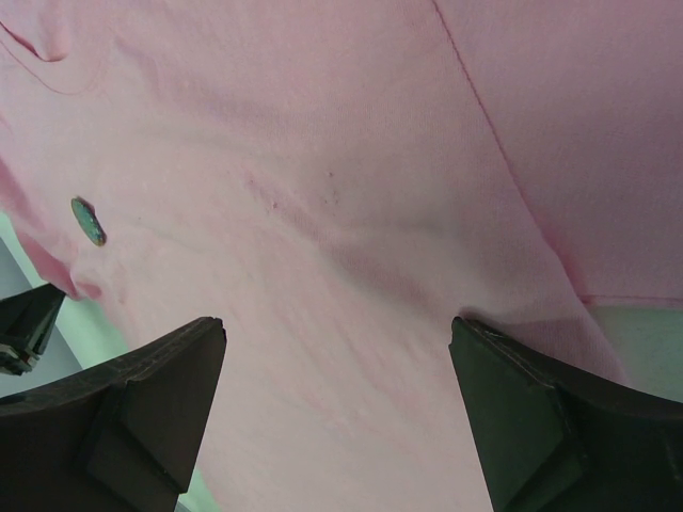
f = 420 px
Q: I need to know which of point (93, 454) and point (212, 16) is farther from the camera.
A: point (212, 16)
Q: I need to know which of point (502, 65) and point (42, 286) is farther from the camera.
A: point (42, 286)
Q: I need to know which of point (474, 333) and point (543, 496) is farther from the camera.
A: point (474, 333)
Q: Estimate the camera's range to point (534, 101). Measure in m. Round it.
A: 0.10
